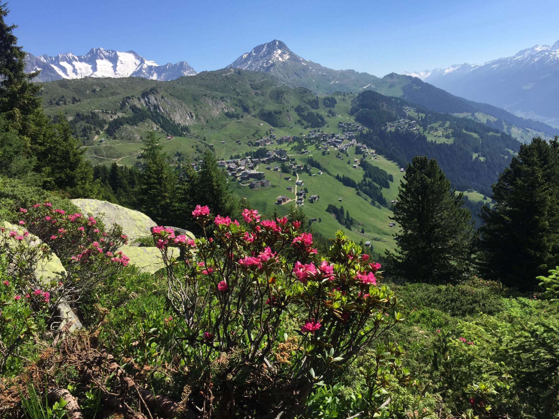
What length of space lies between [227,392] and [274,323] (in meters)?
1.09

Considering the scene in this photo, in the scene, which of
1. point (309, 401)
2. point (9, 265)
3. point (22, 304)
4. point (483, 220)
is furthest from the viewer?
point (483, 220)

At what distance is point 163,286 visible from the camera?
10117 millimetres

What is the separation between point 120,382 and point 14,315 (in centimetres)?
370

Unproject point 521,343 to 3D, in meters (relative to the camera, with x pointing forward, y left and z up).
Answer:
(4.62, -4.14, -2.30)

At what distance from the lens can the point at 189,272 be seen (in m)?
4.77

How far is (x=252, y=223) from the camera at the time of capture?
13.6 feet

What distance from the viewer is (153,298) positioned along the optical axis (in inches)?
341

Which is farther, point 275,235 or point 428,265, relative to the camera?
point 428,265

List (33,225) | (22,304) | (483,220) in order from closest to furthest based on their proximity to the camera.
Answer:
(22,304) < (33,225) < (483,220)

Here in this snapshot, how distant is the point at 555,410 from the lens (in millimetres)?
3939

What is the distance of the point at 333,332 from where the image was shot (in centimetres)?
337

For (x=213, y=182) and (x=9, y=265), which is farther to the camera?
(x=213, y=182)

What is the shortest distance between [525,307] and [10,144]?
1320 inches

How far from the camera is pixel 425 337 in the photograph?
28.1ft

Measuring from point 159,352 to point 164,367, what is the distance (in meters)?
0.66

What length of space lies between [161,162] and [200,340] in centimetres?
4047

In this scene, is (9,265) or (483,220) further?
(483,220)

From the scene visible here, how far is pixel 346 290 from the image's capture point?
3.33 metres

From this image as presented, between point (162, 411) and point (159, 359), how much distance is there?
1.48m

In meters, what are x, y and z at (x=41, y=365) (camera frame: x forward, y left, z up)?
(4.11, 3.62, -2.38)

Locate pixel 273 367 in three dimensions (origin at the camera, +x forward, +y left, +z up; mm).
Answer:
(3777, 90, -2205)

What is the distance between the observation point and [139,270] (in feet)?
40.2
